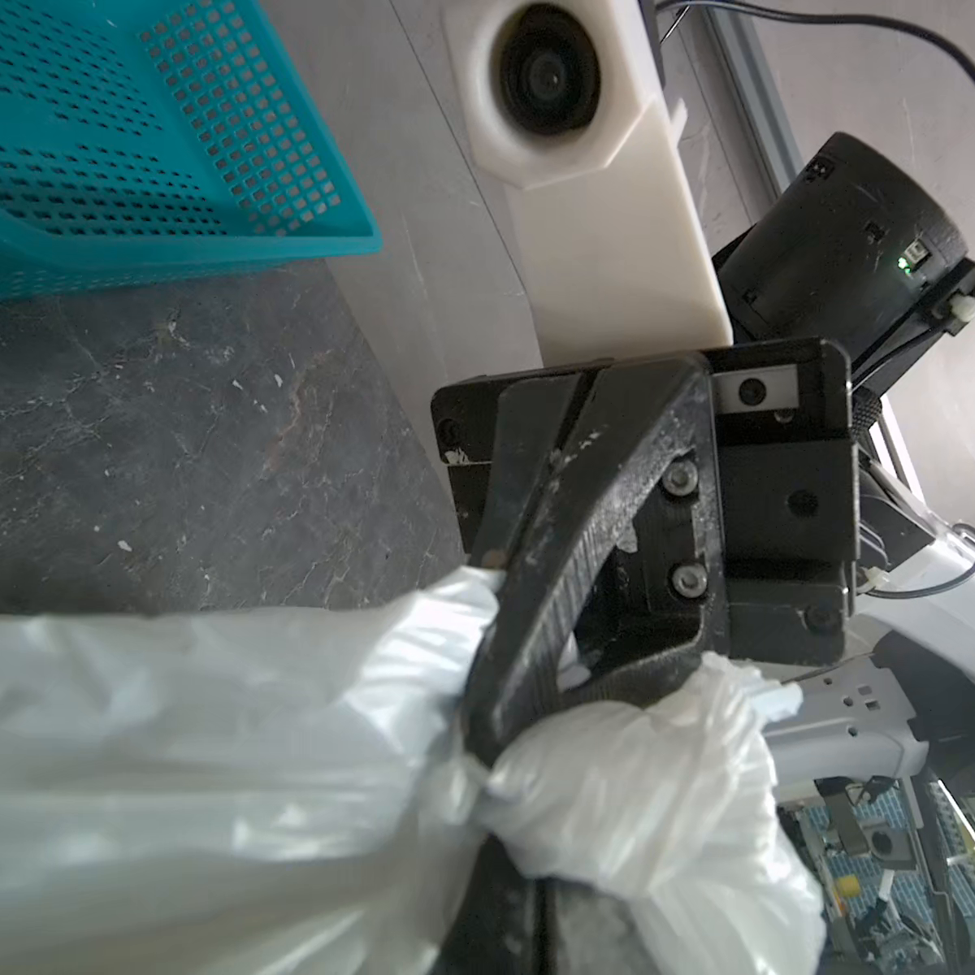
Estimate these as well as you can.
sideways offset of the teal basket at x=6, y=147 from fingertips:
305mm to the left.
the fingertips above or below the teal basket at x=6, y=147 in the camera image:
Below.
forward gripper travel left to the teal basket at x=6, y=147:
290mm.
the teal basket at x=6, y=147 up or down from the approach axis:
Up.
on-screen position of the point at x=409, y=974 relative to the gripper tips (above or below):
Below.
